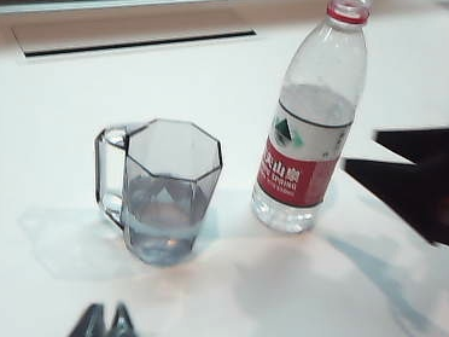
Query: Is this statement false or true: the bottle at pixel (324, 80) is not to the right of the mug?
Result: false
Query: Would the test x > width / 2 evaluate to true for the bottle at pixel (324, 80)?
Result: yes
